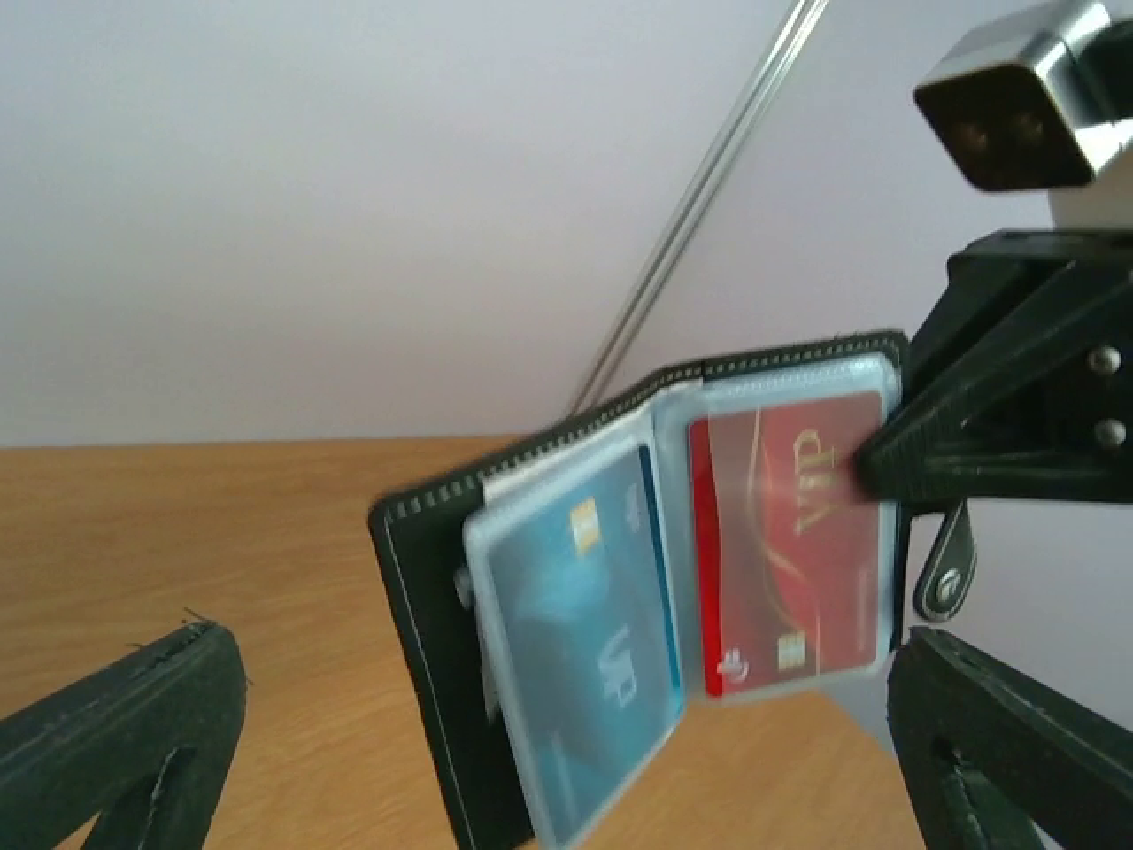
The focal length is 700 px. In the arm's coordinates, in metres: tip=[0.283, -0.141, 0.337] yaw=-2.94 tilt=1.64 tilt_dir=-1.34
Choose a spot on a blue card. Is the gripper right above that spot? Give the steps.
Blue card: pixel (569, 565)
Where the gripper would land: below the picture
Error right in the picture ~ 0.008 m
Error up in the picture ~ 0.050 m
Picture right, in the arm's axes = (cos(yaw), sin(yaw)) = (cos(-2.94), sin(-2.94)) = (-0.980, -0.200)
Picture up, in the arm's axes = (-sin(yaw), cos(yaw)) = (0.200, -0.980)
Move = error right * picture right + error up * picture up = 0.008 * (-0.980, -0.200) + 0.050 * (0.200, -0.980) = (0.002, -0.051) m
New position = tip + move = (0.283, -0.141) + (0.002, -0.051) = (0.285, -0.192) m
Distance to move = sqrt(0.002**2 + (-0.051)**2) = 0.051 m
Lined up (within 0.02 m)? 0.051 >= 0.02, so no
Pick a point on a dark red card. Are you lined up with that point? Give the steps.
Dark red card: pixel (788, 530)
Where the gripper would land: below the picture
Error right in the picture ~ 0.065 m
Error up in the picture ~ 0.086 m
Picture right, in the arm's axes = (cos(yaw), sin(yaw)) = (cos(-2.94), sin(-2.94)) = (-0.980, -0.200)
Picture up, in the arm's axes = (-sin(yaw), cos(yaw)) = (0.200, -0.980)
Move = error right * picture right + error up * picture up = 0.065 * (-0.980, -0.200) + 0.086 * (0.200, -0.980) = (-0.047, -0.097) m
New position = tip + move = (0.283, -0.141) + (-0.047, -0.097) = (0.236, -0.238) m
Distance to move = sqrt((-0.047)**2 + (-0.097)**2) = 0.108 m
Lined up (within 0.02 m)? 0.108 >= 0.02, so no
